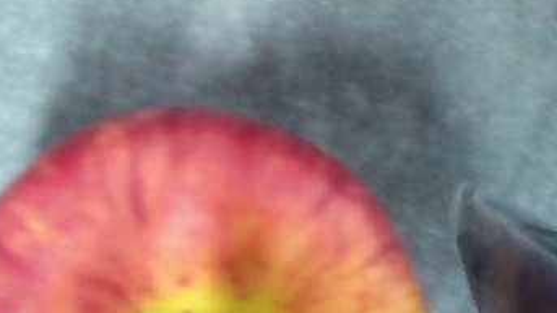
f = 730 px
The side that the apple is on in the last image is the left.
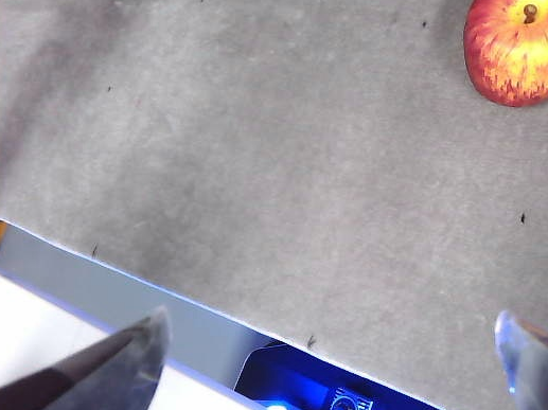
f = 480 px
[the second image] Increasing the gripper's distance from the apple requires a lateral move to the left.
